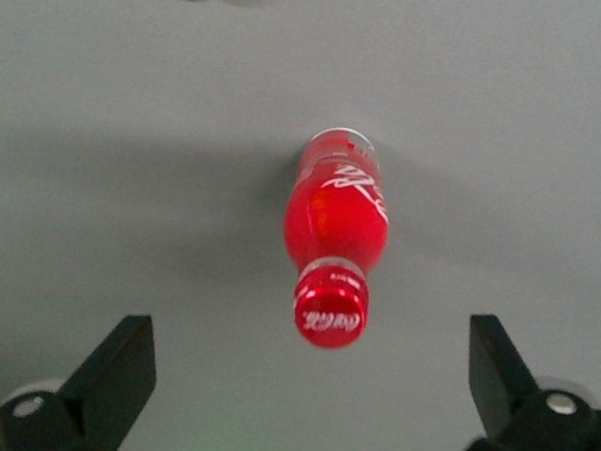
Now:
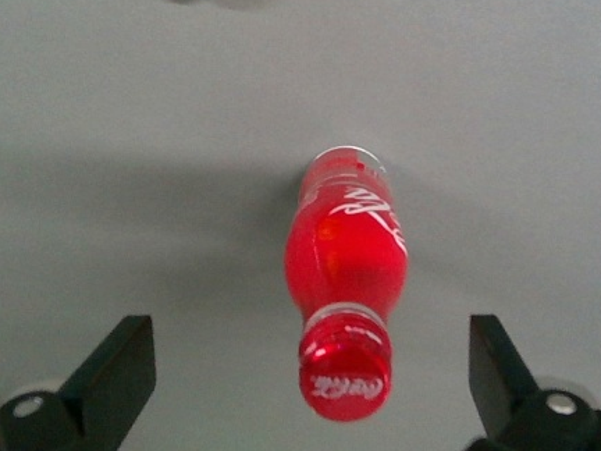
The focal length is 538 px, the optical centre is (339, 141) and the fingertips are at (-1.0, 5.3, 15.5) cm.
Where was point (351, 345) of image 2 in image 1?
[335, 289]
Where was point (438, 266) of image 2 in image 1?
[425, 237]
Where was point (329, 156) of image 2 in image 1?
[323, 137]
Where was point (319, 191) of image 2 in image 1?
[313, 168]
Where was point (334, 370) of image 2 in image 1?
[322, 308]
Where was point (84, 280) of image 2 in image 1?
[99, 251]
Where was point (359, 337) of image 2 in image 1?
[341, 283]
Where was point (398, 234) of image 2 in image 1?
[380, 204]
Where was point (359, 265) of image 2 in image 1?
[345, 228]
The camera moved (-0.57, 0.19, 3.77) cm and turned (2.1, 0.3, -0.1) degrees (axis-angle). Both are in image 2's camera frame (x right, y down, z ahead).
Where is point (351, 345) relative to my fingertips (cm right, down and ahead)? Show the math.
Match in image 1: (335, 289)
Lens distortion: small
Corrected for the turn = (335, 289) rotated by (-2.1, -0.3, 0.1) degrees = (332, 310)
Parallax in y = 310 − 345 = -35 px
Pixels from centre = 310 − 141 = 169 px
Depth = (focal length × move down − pixels from centre × move ahead) ÷ parallax = (538 × 0.19 − 169 × 3.77) ÷ (-35) = (102.22 − 637.13) ÷ (-35) = -534.91 ÷ (-35) = 15.3 cm
Right of the camera = (x − centre x) × depth ÷ focal length = (351 − 339) × 15.3 ÷ 538 = 0.3 cm
Down from the camera = (y − centre y) × depth ÷ focal length = (345 − 141) × 15.3 ÷ 538 = 5.8 cm
From the fingertips = (right, down, depth) − fingertips = (0.3, 5.8, 15.3) − (-1.0, 5.3, 15.5) = (1.3, 0.5, -0.2) cm
Is that point where the fingertips would close? yes
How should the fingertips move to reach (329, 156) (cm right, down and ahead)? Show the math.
Match in image 1: (323, 137)
Lens distortion: small
Corrected for the turn = (323, 137) rotated by (-2.1, -0.3, 0.1) degrees = (320, 157)
Parallax in x = 320 − 329 = -9 px, too small to triangulate
Estimated depth ≈ 31.0 cm
Right of the camera = (x − centre x) × depth ÷ focal length = (329 − 339) × 31.0 ÷ 538 = -0.6 cm
Down from the camera = (y − centre y) × depth ÷ focal length = (156 − 141) × 31.0 ÷ 538 = 0.9 cm
From the fingertips = (right, down, depth) − fingertips = (-0.6, 0.9, 31.0) − (-1.0, 5.3, 15.5) = (0.4, -4.4, 15.5) cm
Is that point where the fingertips would close? no
